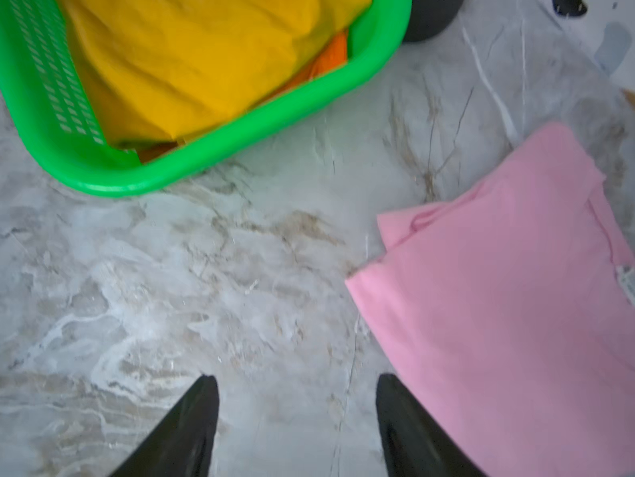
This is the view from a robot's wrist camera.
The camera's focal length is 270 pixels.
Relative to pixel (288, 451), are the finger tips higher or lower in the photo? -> higher
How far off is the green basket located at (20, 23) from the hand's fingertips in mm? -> 275
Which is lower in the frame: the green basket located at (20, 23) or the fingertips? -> the fingertips
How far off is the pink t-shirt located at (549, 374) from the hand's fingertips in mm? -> 280
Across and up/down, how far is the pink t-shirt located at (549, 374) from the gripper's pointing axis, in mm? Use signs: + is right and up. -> [226, -127]
